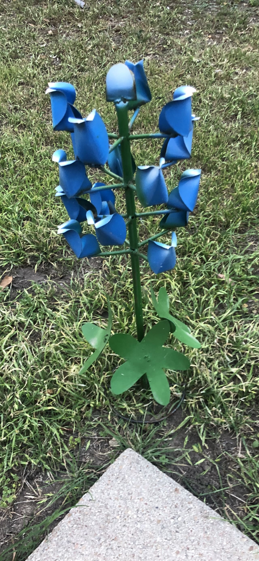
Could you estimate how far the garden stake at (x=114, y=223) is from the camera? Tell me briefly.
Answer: Along the camera's viewing axis, the garden stake at (x=114, y=223) is 97 cm out.
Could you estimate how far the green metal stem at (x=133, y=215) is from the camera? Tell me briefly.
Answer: Along the camera's viewing axis, the green metal stem at (x=133, y=215) is 107 cm out.
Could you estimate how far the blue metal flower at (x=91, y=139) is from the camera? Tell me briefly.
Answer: Along the camera's viewing axis, the blue metal flower at (x=91, y=139) is 84 cm out.
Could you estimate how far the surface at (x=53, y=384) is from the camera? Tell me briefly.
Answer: Along the camera's viewing axis, the surface at (x=53, y=384) is 143 cm out.
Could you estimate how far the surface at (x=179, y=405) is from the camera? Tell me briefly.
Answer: Along the camera's viewing axis, the surface at (x=179, y=405) is 137 cm out.
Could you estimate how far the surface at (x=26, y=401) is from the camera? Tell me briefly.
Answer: Along the camera's viewing axis, the surface at (x=26, y=401) is 140 cm out.
